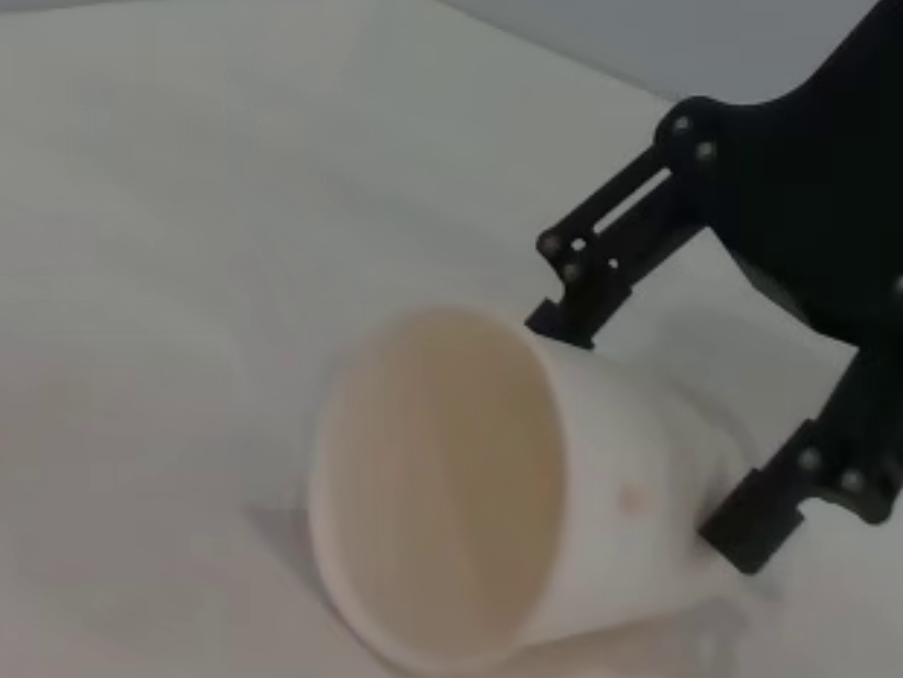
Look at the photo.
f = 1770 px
I'm curious how wide the white cup is.
roughly 8.7 centimeters
Tell me the distance from the camera to the white cup.
roughly 36.4 centimeters
